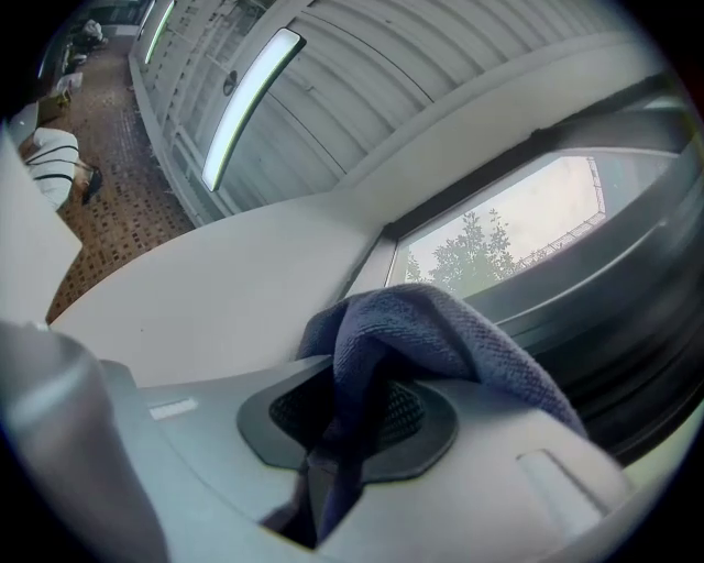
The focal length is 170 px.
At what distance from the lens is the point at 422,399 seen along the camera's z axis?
6.0cm

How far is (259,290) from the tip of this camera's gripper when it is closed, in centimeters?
21.7

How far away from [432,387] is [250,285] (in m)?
0.28

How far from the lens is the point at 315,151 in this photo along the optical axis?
1018mm

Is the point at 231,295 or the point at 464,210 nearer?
the point at 231,295

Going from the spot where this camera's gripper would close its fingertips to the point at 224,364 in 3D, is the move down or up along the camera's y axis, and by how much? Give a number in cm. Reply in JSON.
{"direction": "down", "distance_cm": 6.1}

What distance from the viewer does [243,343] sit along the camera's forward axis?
0.676 feet

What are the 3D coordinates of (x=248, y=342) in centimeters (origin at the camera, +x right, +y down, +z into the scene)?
(-15.1, 9.3, 21.2)

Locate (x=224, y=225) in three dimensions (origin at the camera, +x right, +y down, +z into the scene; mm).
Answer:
(-228, -96, 250)

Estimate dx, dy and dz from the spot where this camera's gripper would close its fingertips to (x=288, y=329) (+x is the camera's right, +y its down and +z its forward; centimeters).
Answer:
(-10.2, 3.4, 16.5)

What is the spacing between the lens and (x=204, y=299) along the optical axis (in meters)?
0.19

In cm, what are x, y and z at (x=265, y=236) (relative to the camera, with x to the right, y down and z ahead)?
(-17.5, -8.6, 31.2)

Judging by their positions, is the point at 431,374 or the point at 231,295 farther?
the point at 231,295

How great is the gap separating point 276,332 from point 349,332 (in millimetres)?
218

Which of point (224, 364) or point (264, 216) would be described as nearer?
point (224, 364)

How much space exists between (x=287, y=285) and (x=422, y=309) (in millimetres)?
281

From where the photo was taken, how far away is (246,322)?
0.733 ft

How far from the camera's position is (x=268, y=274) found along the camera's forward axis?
0.29 metres

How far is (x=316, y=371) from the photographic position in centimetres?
8.0

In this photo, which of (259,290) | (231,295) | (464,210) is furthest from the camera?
(464,210)

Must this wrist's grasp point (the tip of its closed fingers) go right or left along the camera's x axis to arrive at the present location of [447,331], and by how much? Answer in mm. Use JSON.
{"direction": "right", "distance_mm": 52}

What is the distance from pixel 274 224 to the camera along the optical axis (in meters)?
0.34

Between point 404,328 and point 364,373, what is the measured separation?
3.3 centimetres

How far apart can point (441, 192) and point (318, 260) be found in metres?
0.73

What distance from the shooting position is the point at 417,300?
0.251 feet

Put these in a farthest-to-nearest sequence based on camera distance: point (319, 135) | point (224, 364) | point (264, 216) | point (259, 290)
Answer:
point (319, 135) → point (264, 216) → point (259, 290) → point (224, 364)

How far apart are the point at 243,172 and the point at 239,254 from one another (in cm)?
163.7
